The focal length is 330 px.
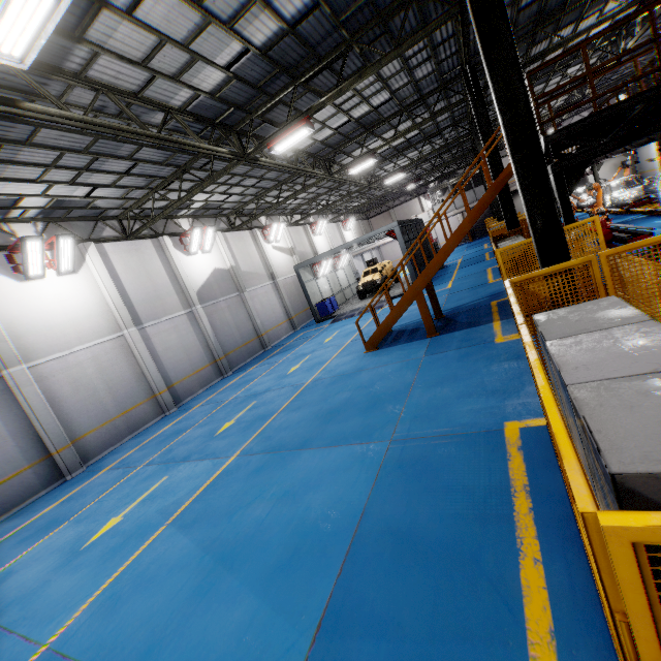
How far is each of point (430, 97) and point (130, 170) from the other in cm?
1397

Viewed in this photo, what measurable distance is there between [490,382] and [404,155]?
2163cm

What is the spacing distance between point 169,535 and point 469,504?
5.11 meters

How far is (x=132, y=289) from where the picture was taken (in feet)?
49.3

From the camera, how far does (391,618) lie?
315 centimetres

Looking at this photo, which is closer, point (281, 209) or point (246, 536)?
point (246, 536)

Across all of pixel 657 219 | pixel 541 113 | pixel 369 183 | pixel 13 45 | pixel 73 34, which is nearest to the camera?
pixel 13 45

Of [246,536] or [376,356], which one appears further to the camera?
[376,356]

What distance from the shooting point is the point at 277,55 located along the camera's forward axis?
9062 millimetres

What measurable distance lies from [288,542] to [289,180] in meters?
19.1

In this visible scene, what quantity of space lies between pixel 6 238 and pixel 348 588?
15.3 metres

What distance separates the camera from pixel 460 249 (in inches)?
1489

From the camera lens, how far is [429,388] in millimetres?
7426

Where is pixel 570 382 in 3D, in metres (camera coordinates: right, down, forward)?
(1.31, 0.29, 1.81)

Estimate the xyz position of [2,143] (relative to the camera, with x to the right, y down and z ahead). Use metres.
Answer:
(-8.11, -4.63, 8.17)

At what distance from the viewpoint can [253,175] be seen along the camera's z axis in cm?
1697

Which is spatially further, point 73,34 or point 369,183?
point 369,183

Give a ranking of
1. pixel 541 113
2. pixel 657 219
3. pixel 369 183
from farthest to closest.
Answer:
pixel 541 113
pixel 369 183
pixel 657 219

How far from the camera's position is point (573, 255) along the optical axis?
7285 millimetres

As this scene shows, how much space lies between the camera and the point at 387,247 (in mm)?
48500

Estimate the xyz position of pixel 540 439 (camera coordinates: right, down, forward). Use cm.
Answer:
(294, 153, 463)

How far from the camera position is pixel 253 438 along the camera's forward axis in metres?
8.55

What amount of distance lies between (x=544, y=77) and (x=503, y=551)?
26.9m
